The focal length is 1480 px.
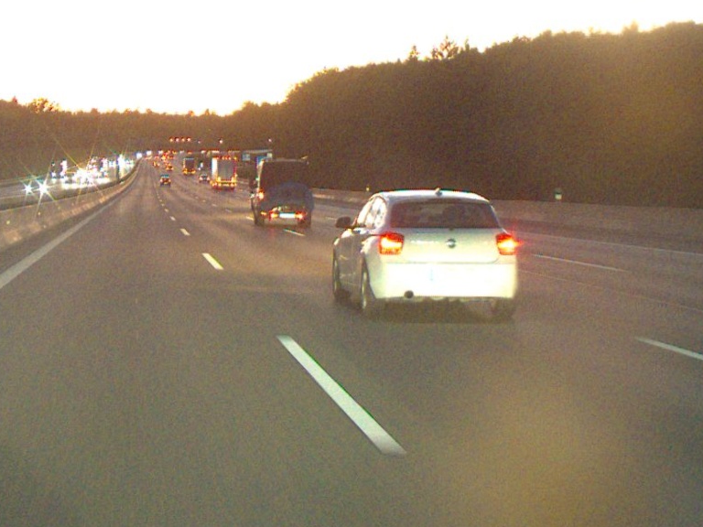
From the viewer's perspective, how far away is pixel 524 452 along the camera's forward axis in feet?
27.9

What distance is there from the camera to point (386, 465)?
800cm

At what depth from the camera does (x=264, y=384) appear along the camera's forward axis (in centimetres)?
1104

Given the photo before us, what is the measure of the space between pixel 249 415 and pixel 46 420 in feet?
4.38

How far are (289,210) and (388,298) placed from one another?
35.7m

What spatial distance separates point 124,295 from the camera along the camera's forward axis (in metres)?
19.1

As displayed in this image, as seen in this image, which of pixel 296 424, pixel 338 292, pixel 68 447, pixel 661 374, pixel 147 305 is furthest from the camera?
pixel 338 292

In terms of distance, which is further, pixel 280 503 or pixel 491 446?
pixel 491 446

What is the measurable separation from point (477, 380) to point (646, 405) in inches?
62.2

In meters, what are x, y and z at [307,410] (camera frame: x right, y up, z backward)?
(-0.30, -0.92, -9.84)

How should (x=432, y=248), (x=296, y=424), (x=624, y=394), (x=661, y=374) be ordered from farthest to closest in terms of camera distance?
(x=432, y=248) > (x=661, y=374) > (x=624, y=394) > (x=296, y=424)

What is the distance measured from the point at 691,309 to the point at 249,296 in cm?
540

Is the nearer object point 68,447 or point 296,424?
point 68,447

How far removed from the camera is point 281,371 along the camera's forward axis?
467 inches

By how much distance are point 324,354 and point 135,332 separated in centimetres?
240

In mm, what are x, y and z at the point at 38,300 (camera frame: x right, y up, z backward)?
(-3870, -454, -18084)

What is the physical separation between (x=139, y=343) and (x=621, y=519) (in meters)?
7.37

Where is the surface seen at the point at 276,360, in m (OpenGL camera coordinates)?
(-0.63, -0.77, -12.51)

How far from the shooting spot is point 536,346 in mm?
13917

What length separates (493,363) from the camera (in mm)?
12629

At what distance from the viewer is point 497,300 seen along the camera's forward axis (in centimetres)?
1572

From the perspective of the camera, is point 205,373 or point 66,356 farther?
point 66,356

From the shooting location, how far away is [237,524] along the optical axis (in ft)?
21.6
